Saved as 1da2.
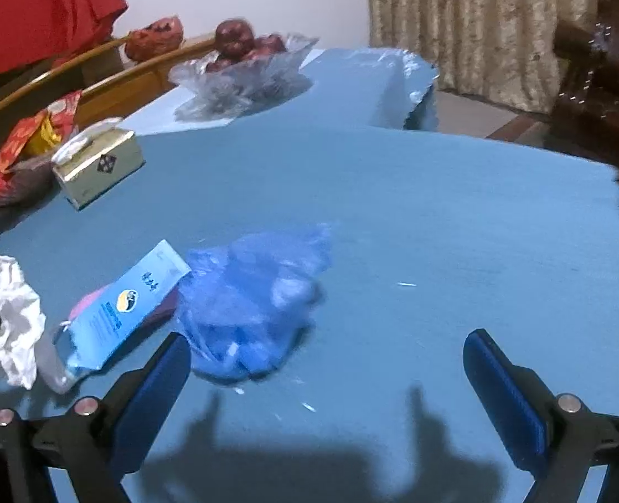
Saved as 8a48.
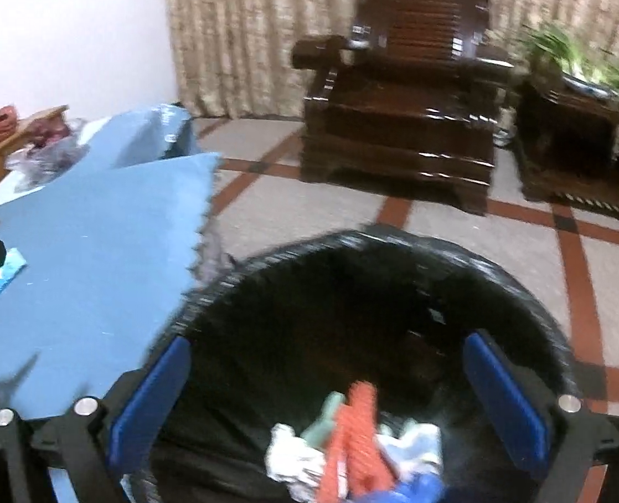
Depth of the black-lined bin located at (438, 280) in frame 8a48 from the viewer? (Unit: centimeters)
29.7

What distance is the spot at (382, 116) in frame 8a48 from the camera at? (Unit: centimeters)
116.0

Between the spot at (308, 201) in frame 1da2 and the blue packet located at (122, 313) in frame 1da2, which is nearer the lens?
blue packet located at (122, 313) in frame 1da2

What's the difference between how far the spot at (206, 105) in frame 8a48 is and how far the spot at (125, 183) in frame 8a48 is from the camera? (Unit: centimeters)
187.5

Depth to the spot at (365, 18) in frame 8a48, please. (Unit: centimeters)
141.9

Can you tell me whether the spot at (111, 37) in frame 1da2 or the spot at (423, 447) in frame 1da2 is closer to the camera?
spot at (423, 447) in frame 1da2

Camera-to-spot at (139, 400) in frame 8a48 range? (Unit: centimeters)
7.5

